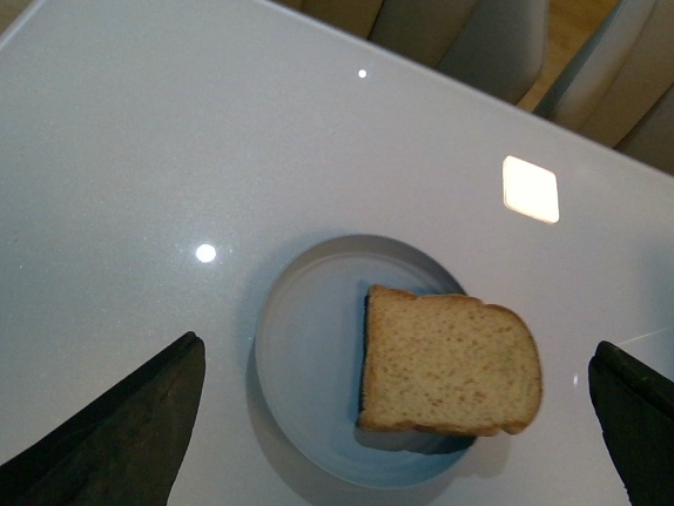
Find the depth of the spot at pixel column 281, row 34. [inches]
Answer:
Approx. 22 in
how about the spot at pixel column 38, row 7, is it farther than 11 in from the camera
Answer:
Yep
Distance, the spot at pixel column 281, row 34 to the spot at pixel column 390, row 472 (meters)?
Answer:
Approx. 0.48 m
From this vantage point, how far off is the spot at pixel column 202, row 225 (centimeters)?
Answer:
Approx. 39 cm
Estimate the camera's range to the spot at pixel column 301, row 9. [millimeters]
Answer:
Approx. 688 mm
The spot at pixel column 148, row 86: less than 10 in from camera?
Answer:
Nope
